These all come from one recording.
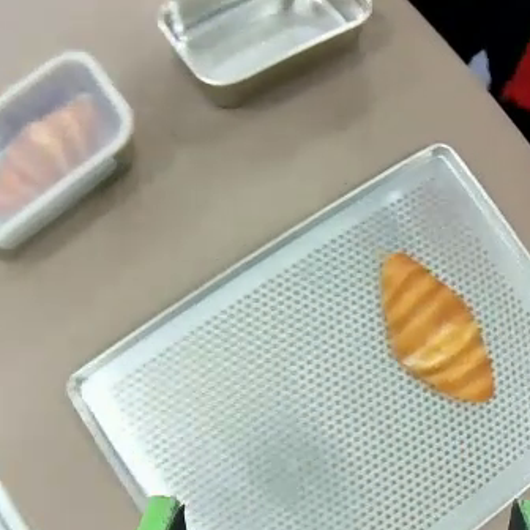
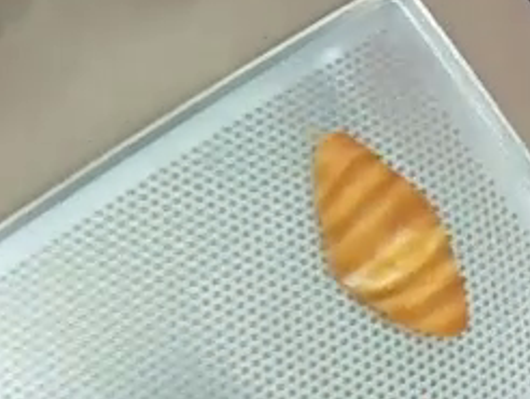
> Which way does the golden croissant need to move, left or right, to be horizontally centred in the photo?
left
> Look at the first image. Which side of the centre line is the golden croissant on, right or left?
right
